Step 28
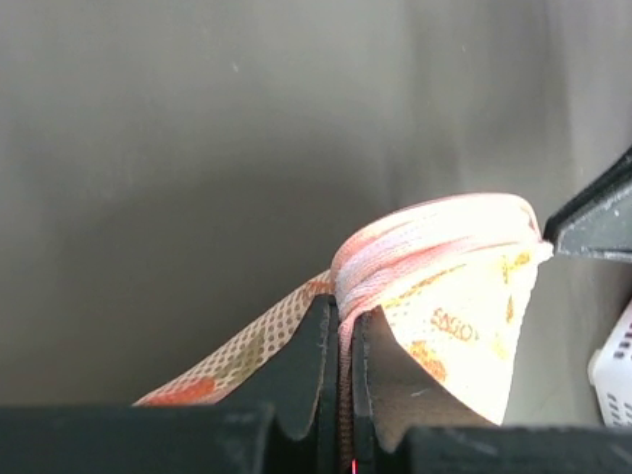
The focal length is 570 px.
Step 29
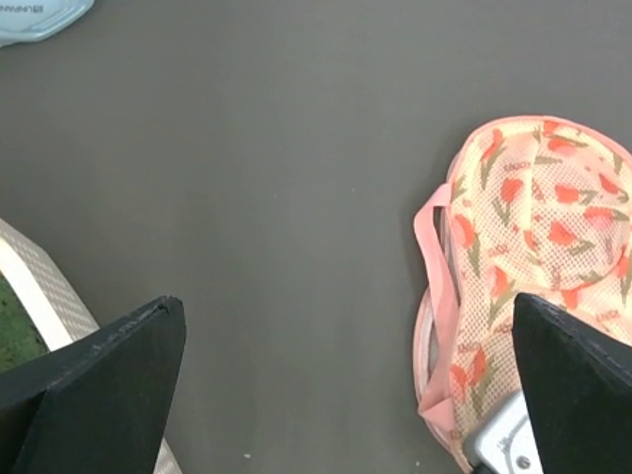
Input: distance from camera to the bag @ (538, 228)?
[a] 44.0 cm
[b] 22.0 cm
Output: a
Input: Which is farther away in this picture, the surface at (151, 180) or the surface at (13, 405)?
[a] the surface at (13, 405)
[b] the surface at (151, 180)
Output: b
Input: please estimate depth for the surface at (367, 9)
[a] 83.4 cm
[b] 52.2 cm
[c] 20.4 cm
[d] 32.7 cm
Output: b
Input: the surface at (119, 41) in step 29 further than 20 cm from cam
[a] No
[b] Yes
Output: b
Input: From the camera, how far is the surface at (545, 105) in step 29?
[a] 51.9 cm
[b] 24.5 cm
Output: a
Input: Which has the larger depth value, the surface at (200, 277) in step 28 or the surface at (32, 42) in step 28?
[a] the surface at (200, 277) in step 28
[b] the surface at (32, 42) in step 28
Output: a
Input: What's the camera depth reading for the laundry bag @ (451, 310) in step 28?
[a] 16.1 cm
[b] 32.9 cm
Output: a
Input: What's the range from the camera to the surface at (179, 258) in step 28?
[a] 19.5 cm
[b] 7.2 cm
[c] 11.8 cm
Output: a
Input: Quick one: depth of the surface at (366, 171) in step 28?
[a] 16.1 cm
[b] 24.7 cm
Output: b
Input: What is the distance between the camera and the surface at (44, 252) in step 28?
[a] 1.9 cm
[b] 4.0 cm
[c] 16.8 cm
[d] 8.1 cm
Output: c
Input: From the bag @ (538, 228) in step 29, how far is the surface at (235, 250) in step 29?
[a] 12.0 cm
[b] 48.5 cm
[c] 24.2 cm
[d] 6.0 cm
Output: c
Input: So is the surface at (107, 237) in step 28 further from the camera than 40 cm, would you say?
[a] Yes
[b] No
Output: b
